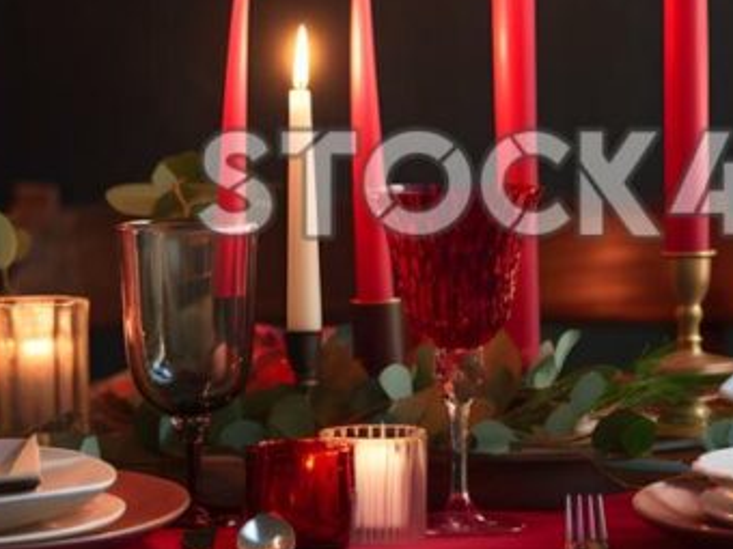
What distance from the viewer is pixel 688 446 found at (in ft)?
4.66

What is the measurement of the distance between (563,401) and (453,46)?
7.59 feet

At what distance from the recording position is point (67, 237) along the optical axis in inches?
97.6

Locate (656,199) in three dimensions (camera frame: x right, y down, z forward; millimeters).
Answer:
(473, -123, 3632)

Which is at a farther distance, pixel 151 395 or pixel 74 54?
pixel 74 54

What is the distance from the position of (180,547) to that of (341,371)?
25 centimetres

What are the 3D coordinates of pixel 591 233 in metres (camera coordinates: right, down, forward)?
(0.27, -0.05, 2.72)

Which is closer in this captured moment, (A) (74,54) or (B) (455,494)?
(B) (455,494)

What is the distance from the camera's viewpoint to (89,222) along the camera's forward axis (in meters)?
2.50

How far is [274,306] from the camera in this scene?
2524 millimetres

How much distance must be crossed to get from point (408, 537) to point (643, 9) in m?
2.51

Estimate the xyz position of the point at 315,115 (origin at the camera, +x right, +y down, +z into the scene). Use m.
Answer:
(-0.08, -0.26, 3.62)

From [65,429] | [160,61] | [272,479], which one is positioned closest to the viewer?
[272,479]

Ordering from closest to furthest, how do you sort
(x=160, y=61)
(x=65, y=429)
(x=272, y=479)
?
(x=272, y=479) → (x=65, y=429) → (x=160, y=61)

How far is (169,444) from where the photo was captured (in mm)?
1423

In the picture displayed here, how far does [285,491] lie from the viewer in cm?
124

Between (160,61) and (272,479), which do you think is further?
(160,61)

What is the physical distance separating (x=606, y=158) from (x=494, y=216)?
2.41 m

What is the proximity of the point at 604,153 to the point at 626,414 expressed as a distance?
2.33m

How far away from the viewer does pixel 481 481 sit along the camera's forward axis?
4.54ft

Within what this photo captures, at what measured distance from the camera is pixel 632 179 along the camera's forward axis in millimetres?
3694

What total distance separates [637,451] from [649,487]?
10cm

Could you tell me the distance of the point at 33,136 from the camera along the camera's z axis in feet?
12.2
